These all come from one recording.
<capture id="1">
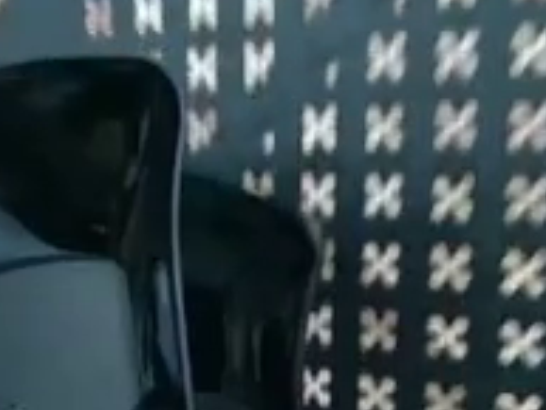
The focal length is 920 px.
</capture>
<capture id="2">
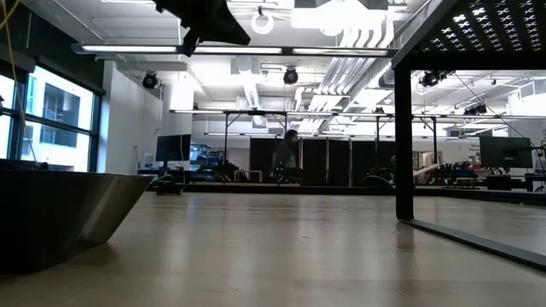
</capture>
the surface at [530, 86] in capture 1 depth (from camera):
14.7 cm
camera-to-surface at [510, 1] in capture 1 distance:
14.8 cm
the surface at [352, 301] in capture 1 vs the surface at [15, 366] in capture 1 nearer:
the surface at [15, 366] in capture 1
